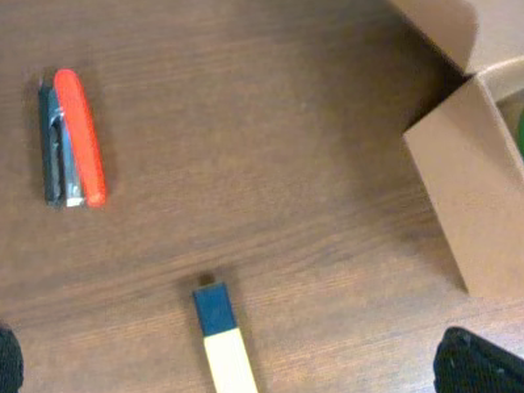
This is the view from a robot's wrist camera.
gripper translation to the marker seen at <235, 387> (cm; count left and up and forward as positive): (0, -17, 13)
